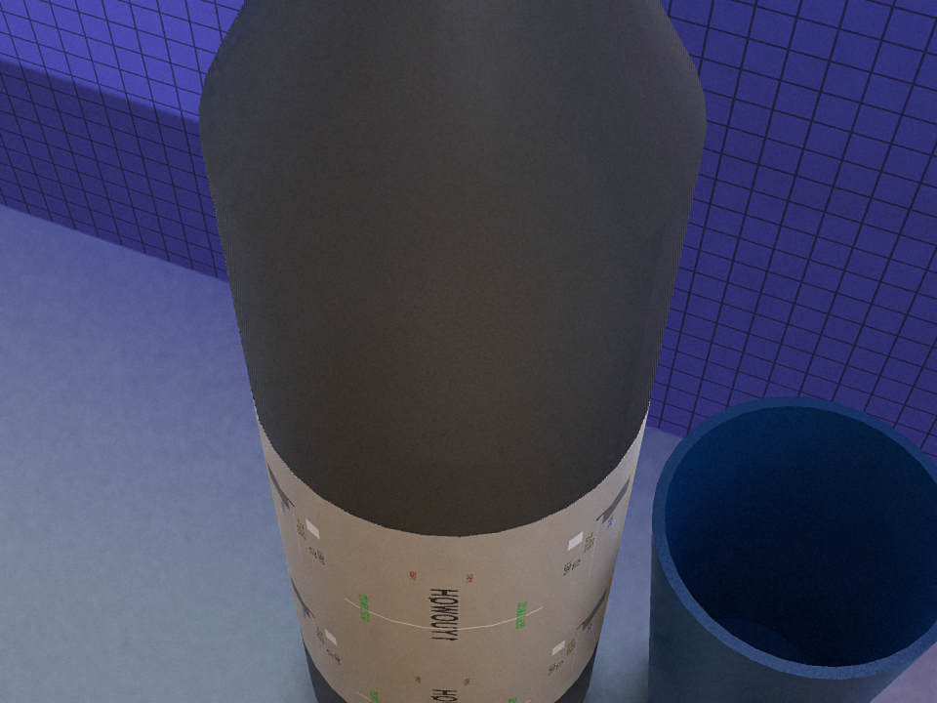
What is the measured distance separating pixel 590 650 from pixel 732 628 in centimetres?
7.3

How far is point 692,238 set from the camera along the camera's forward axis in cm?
60.2

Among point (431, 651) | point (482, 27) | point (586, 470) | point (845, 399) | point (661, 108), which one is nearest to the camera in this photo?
point (482, 27)

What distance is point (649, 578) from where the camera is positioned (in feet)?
1.48

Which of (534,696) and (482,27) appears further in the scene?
(534,696)

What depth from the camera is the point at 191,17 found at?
61.7 centimetres

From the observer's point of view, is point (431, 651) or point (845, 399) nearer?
point (431, 651)

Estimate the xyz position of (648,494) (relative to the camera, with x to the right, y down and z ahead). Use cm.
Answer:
(6.0, 4.8, 47.0)

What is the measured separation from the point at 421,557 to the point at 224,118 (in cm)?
10.5

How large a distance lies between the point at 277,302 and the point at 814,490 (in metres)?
0.20

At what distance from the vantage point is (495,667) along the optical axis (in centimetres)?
34.0

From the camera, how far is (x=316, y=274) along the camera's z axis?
223 millimetres

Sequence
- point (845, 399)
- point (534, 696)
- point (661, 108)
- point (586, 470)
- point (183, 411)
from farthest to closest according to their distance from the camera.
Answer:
point (845, 399) → point (183, 411) → point (534, 696) → point (586, 470) → point (661, 108)

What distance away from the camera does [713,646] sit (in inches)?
12.99

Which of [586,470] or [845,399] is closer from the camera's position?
[586,470]

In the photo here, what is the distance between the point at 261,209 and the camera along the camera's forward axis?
225 mm

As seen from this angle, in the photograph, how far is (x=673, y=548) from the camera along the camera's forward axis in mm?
383

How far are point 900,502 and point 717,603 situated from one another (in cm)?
8.5

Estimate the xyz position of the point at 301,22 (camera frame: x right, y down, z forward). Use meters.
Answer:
(-0.025, -0.049, 0.210)

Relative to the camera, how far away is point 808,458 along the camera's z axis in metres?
0.38

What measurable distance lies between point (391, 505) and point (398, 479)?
0.01m

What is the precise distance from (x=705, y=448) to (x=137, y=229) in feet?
1.59

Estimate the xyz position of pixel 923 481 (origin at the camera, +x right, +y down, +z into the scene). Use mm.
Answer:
(114, 33, 353)
